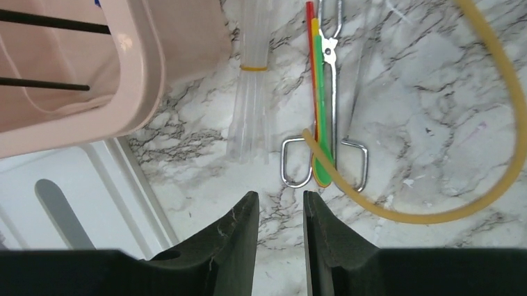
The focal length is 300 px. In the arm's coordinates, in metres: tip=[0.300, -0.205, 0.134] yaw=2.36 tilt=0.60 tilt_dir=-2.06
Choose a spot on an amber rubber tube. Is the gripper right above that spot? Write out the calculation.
Amber rubber tube: pixel (484, 30)
Going straight down, the gripper lands at: (311, 147)
Gap right in the picture ≈ 0.116 m
Gap up in the picture ≈ 0.086 m
Picture right, in the arm's axes = (cos(yaw), sin(yaw)) = (cos(2.36), sin(2.36)) = (-0.710, 0.704)
Picture up, in the arm's axes = (-sin(yaw), cos(yaw)) = (-0.704, -0.710)
Move = gap right · picture right + gap up · picture up = 0.116 · (-0.710, 0.704) + 0.086 · (-0.704, -0.710) = (-0.143, 0.021) m
Goal = tip + move = (0.300, -0.205) + (-0.143, 0.021) = (0.157, -0.184) m
Distance to move = √((-0.143)² + 0.021²) = 0.145 m
Lined up (within 0.02 m)? 0.145 ≥ 0.02, so no
